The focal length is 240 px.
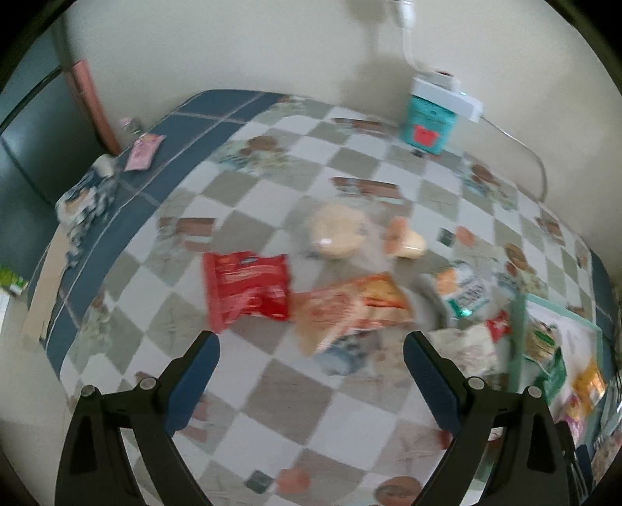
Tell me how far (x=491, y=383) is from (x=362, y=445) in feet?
0.524

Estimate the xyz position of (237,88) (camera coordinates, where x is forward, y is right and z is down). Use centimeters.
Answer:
(46.4, -18.5, -45.6)

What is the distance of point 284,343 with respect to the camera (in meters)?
0.214

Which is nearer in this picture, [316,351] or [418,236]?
[316,351]

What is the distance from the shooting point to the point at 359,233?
214 millimetres

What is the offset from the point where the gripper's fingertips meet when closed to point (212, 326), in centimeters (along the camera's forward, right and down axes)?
(4.9, -8.0, 1.3)

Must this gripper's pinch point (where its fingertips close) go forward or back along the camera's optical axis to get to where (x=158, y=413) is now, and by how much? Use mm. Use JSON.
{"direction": "back", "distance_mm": 77}

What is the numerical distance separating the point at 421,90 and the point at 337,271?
317mm

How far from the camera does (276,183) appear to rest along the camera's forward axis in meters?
0.303

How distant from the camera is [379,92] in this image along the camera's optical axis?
1.154ft

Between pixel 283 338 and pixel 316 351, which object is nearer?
pixel 316 351

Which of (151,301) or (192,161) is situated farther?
(192,161)

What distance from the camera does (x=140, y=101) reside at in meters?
0.604

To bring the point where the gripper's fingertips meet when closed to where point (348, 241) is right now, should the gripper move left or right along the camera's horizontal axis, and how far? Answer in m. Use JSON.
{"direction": "right", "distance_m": 0.036}

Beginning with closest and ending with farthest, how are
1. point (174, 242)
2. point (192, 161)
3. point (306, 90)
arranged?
point (174, 242)
point (192, 161)
point (306, 90)

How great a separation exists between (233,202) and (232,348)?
0.593 feet

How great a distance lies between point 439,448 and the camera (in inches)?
6.32

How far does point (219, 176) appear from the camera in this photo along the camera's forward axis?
12.27 inches

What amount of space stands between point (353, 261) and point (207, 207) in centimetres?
19.8

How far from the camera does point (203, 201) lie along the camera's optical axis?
291 millimetres

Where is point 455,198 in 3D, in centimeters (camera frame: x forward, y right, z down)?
(29.9, 21.7, -10.4)

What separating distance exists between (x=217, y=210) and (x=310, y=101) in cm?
32.0

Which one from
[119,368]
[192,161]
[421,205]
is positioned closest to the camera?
[119,368]

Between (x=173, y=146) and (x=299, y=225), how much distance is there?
1.055 feet

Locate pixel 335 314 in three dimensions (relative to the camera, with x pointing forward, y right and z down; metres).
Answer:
(0.188, 0.020, 0.037)

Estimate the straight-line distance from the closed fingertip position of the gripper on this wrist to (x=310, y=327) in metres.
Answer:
0.062

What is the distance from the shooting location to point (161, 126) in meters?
0.405
